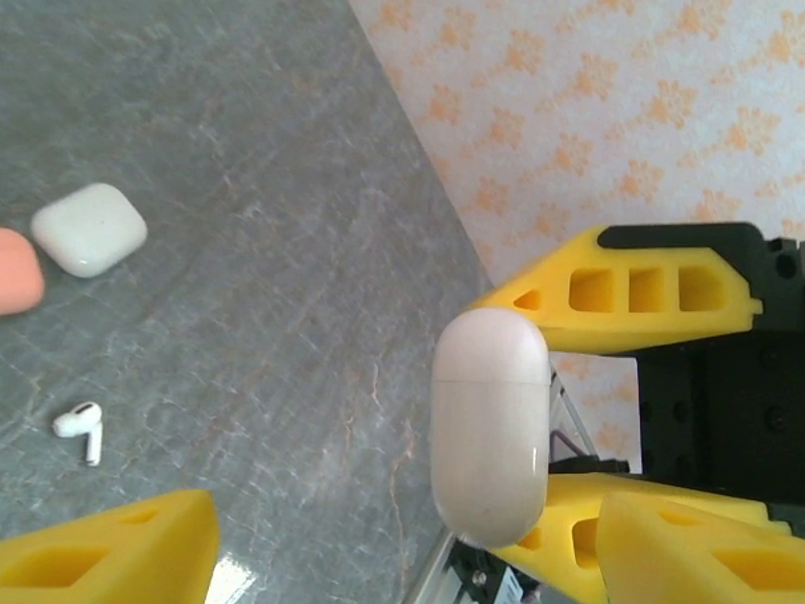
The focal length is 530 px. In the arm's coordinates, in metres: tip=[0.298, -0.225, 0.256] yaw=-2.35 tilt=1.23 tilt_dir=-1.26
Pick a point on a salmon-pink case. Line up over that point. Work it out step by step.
Salmon-pink case: at (7, 270)
Where the gripper would land: (406, 514)
Offset right in the picture ~ -0.041 m
Offset up in the picture ~ 0.135 m
Picture right, in the arm's axes = (cos(yaw), sin(yaw)) = (cos(-2.35), sin(-2.35)) = (-0.703, -0.711)
Picture up, in the arm's axes = (-sin(yaw), cos(yaw)) = (0.711, -0.703)
Move = offset right * picture right + offset up * picture up = -0.041 * (-0.703, -0.711) + 0.135 * (0.711, -0.703) = (0.125, -0.066) m
New position = tip + move = (0.298, -0.225) + (0.125, -0.066) = (0.423, -0.291) m
Length of the move = sqrt(0.125**2 + (-0.066)**2) = 0.141 m
Lined up to begin with (within 0.02 m)? 0.141 >= 0.02, so no
